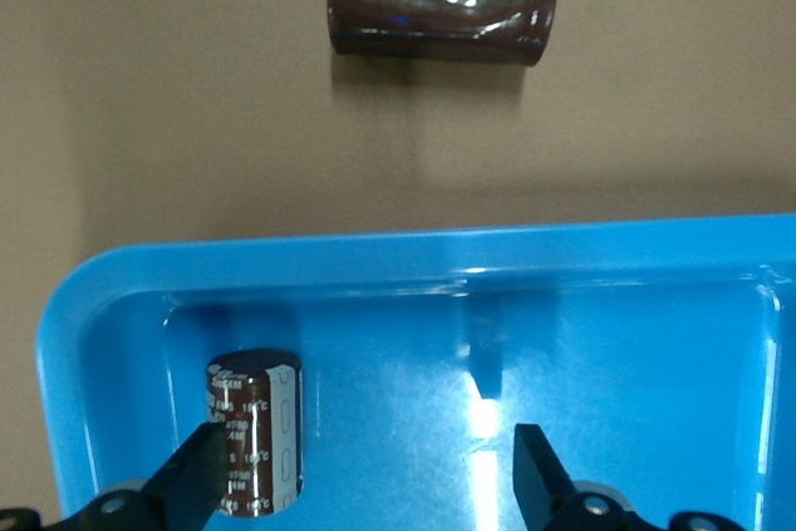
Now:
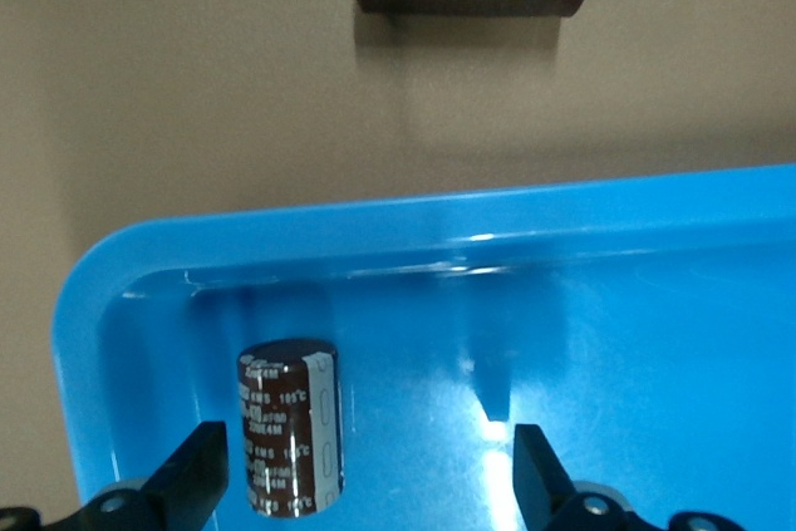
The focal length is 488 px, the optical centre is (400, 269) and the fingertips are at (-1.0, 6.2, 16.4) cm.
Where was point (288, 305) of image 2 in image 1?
[258, 318]
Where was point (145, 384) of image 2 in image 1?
[123, 390]
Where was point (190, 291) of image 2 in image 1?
[169, 307]
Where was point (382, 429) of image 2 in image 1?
[346, 437]
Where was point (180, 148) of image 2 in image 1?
[164, 171]
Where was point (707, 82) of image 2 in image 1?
[661, 129]
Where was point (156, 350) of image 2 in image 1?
[134, 359]
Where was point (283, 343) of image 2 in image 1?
[250, 353]
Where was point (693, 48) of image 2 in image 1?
[648, 97]
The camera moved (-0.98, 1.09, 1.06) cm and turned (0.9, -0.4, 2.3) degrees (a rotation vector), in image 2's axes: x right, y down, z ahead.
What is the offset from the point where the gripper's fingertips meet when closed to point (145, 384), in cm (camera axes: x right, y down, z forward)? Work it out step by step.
Same point in image 1: (123, 390)
Lens distortion: small
Corrected for the turn = (123, 390) rotated by (-0.9, 0.4, -2.3) degrees = (132, 409)
Parallax in y = 409 - 384 = 25 px
Pixels from centre = 409 - 269 = 140 px
Depth = (focal length * move down - pixels from centre * move ahead) / parallax = (488 * 1.09 - 140 * 1.06) / 25 = (531.92 - 148.4) / 25 = 383.52 / 25 = 15.3 cm
Right of the camera = (x - centre x) * depth / focal length = (145 - 400) * 15.3 / 488 = -8.0 cm
Down from the camera = (y - centre y) * depth / focal length = (384 - 269) * 15.3 / 488 = 3.6 cm
From the fingertips = (right, down, depth) - fingertips = (-8.0, 3.6, 15.3) - (-1.0, 6.2, 16.4) = (-7.0, -2.6, -1.1) cm
Between the fingers? no
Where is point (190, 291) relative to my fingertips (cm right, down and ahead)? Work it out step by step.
Same point in image 1: (169, 307)
Lens distortion: small
Corrected for the turn = (169, 307) rotated by (-0.9, 0.4, -2.3) degrees = (175, 324)
Parallax in y = 324 - 291 = 33 px
Pixels from centre = 324 - 269 = 55 px
Depth = (focal length * move down - pixels from centre * move ahead) / parallax = (488 * 1.09 - 55 * 1.06) / 33 = (531.92 - 58.3) / 33 = 473.62 / 33 = 14.4 cm
Right of the camera = (x - centre x) * depth / focal length = (190 - 400) * 14.4 / 488 = -6.2 cm
Down from the camera = (y - centre y) * depth / focal length = (291 - 269) * 14.4 / 488 = 0.6 cm
From the fingertips = (right, down, depth) - fingertips = (-6.2, 0.6, 14.4) - (-1.0, 6.2, 16.4) = (-5.2, -5.6, -2.0) cm
Between the fingers? no
